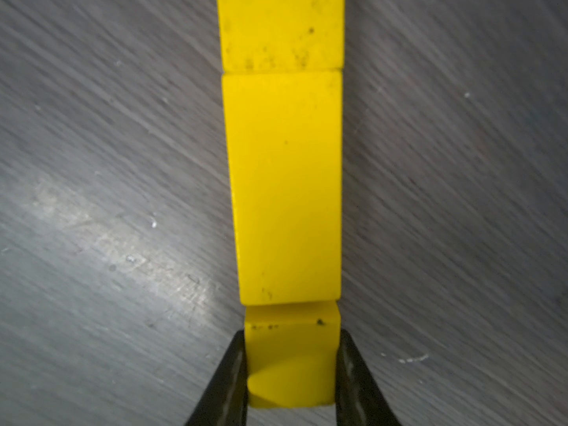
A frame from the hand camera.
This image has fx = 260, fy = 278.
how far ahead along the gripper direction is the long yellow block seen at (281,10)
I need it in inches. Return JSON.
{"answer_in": 0.4}
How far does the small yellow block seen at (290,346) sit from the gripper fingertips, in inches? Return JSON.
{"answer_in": 0.7}
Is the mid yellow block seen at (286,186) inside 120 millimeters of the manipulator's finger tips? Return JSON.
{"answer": true}
